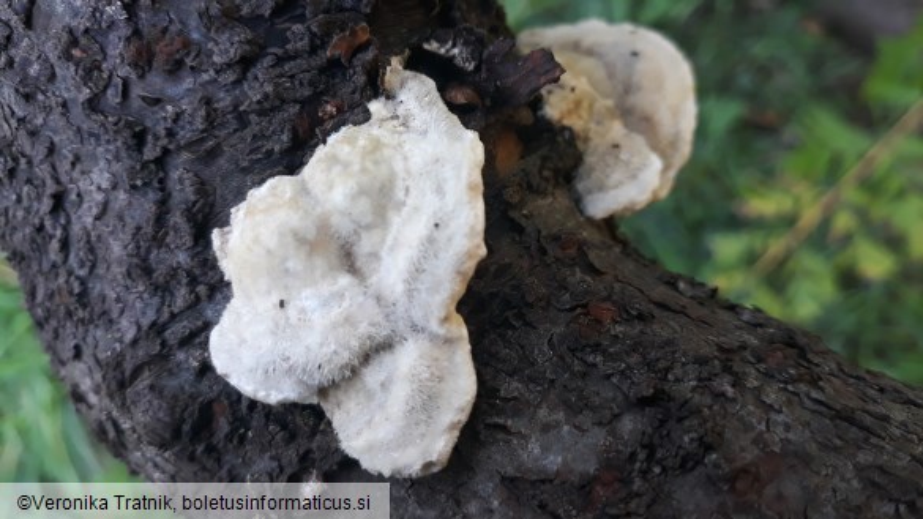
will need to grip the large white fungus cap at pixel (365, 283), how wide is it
50 millimeters

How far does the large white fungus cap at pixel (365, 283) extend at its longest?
78 millimeters

